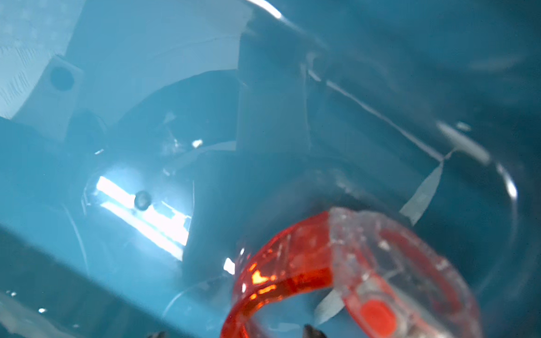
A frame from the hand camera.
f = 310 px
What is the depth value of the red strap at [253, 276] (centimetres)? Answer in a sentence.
The z-distance from the camera to the red strap at [253, 276] is 8.7 centimetres.
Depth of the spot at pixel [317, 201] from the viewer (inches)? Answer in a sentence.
The distance from the camera to the spot at pixel [317, 201] is 3.8 inches.
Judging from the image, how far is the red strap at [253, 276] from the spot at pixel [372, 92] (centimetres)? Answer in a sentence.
The straight-line distance between the red strap at [253, 276] and the spot at pixel [372, 92] is 5.6 centimetres.
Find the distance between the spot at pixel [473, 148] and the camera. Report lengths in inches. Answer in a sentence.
Along the camera's viewing axis, the spot at pixel [473, 148] is 3.6 inches out.
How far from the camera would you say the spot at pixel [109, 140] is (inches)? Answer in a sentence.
In camera coordinates, the spot at pixel [109, 140] has a depth of 3.6 inches.
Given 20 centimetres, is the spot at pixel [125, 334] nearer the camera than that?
Yes
